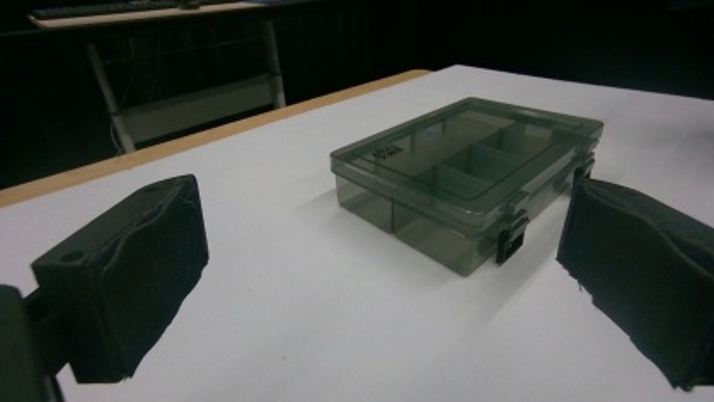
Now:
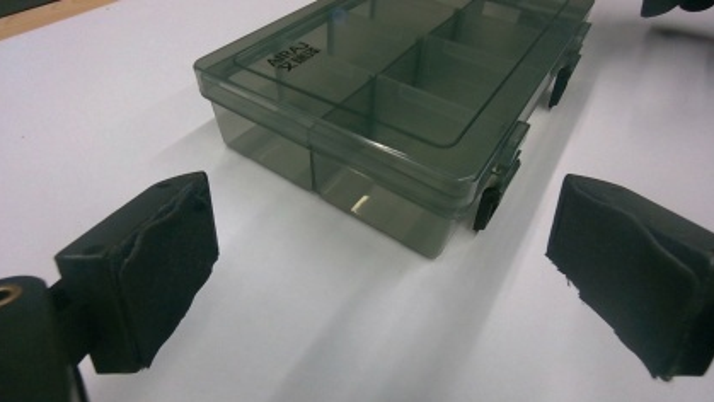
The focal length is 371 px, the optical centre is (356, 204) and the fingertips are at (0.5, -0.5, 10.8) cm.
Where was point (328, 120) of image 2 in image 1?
[405, 184]
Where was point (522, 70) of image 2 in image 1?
[532, 164]
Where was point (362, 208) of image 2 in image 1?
[423, 244]
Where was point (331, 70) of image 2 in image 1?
[409, 160]
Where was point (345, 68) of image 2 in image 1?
[418, 160]
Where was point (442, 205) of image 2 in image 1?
[466, 231]
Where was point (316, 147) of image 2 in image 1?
[394, 199]
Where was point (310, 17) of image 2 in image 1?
[400, 131]
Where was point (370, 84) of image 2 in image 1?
[433, 168]
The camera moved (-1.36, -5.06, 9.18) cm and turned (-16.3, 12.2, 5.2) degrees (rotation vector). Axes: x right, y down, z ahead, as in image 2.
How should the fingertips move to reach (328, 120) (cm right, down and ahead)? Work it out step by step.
In image 1: (405, 184)
Lens distortion: small
Without the rotation = (405, 184) rotated by (16.3, -12.2, -5.2) degrees = (319, 73)
Parallax in y = 73 - 120 = -47 px
Pixels from centre = 73 - 204 = -131 px
Depth = (focal length * move down - pixels from centre * move ahead) / parallax = (371 * (-5.06) - (-131) * 9.18) / (-47) = (-1877.26 - (-1202.58)) / (-47) = -674.68 / (-47) = 14.4 cm
Right of the camera = (x - centre x) * depth / focal length = (328 - 356) * 14.4 / 371 = -1.1 cm
Down from the camera = (y - centre y) * depth / focal length = (120 - 204) * 14.4 / 371 = -3.3 cm
Offset = (right, down, depth) - fingertips = (-1.1, -3.3, 14.4) - (0.5, -0.5, 10.8) = (-1.6, -2.8, 3.6) cm
Between the fingers? no
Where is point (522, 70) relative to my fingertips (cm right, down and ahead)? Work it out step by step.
In image 1: (532, 164)
Lens distortion: small
Without the rotation = (532, 164) rotated by (16.3, -12.2, -5.2) degrees = (443, 45)
Parallax in x = 443 - 522 = -79 px
Pixels from centre = 443 - 356 = 87 px
Depth = (focal length * move right - pixels from centre * move ahead) / parallax = (371 * (-1.36) - 87 * 9.18) / (-79) = (-504.56 - 798.66) / (-79) = -1303.22 / (-79) = 16.5 cm
Right of the camera = (x - centre x) * depth / focal length = (522 - 356) * 16.5 / 371 = 7.4 cm
Down from the camera = (y - centre y) * depth / focal length = (70 - 204) * 16.5 / 371 = -6.0 cm
Offset = (right, down, depth) - fingertips = (7.4, -6.0, 16.5) - (0.5, -0.5, 10.8) = (6.9, -5.5, 5.7) cm
Between the fingers? no
